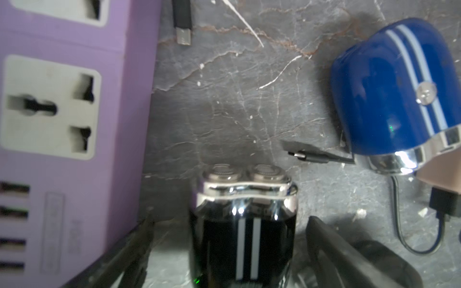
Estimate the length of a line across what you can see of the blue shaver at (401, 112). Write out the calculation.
Actual span ≈ 6.6 cm
Opposite edges: (377, 32), (418, 168)
Span in the image = sqrt((418 - 377)^2 + (168 - 32)^2) = 142 px
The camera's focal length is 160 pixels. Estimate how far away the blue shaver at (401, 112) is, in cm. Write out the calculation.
Distance from the camera = focal length * actual span / span in the image = 160 * 6.6 / 142 = 7.4 cm
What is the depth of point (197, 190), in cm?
7.6
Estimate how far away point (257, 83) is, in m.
0.100
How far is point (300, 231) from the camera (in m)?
0.111
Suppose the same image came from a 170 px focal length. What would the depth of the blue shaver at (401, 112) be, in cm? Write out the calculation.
Distance from the camera = focal length * actual span / span in the image = 170 * 6.6 / 142 = 7.9 cm
